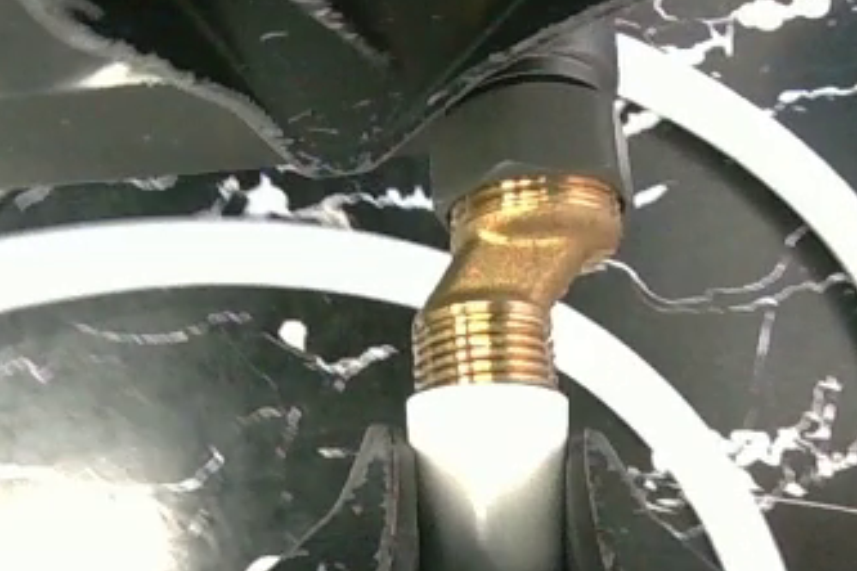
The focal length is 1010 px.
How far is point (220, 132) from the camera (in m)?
0.159
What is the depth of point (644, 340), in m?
0.255
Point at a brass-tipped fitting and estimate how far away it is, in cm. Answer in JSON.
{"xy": [526, 232], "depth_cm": 13.9}
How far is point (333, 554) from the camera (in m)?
0.100
